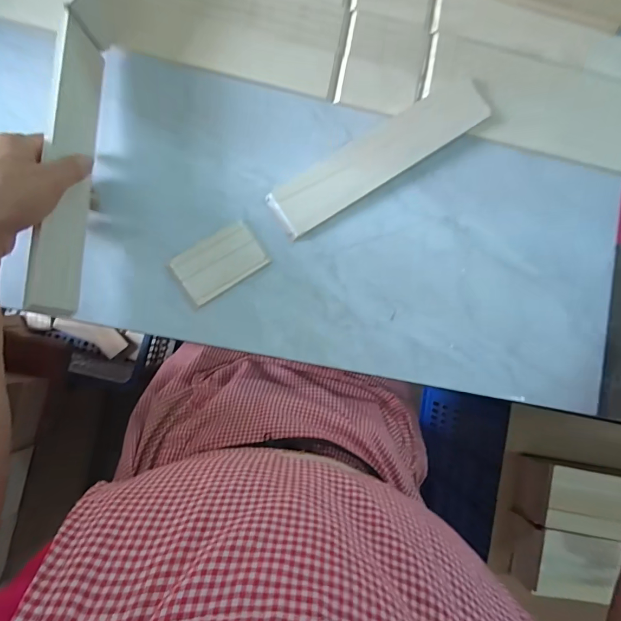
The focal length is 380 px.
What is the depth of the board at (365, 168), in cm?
42.2
